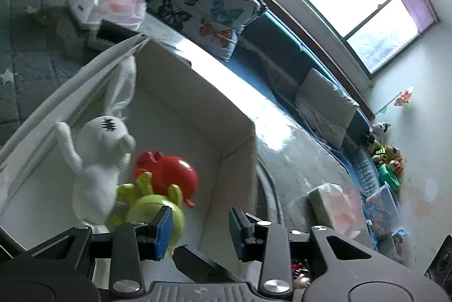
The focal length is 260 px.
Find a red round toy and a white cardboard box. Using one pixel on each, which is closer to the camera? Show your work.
Red round toy: pixel (176, 177), depth ≈ 23.7 cm
White cardboard box: pixel (224, 111), depth ≈ 34.4 cm
Comparison: 23.7 < 34.4
Answer: red round toy
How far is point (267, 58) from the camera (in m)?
1.81
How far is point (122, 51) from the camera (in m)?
0.25
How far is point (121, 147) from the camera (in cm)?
20.7
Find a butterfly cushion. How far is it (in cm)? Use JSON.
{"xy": [203, 4], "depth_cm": 136.1}
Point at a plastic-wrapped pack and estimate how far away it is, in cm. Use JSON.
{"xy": [110, 4], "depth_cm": 32.8}
